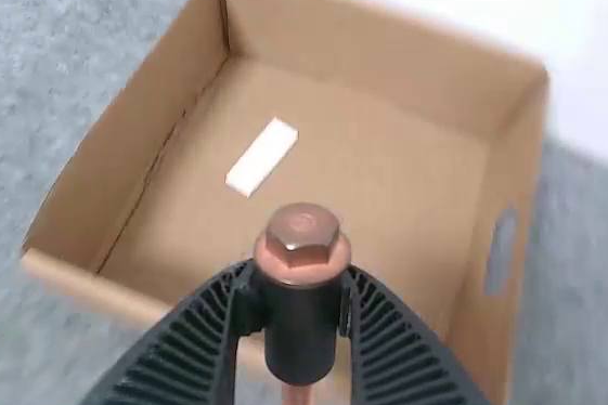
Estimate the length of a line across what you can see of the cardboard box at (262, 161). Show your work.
Physical span ~ 20.1 cm
Edges: (95, 123), (528, 222)
Span in pixels = sqrt((528 - 95)**2 + (222 - 123)**2) = 444 px
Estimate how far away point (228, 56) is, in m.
0.325
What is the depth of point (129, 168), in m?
0.254
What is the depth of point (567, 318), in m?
0.271
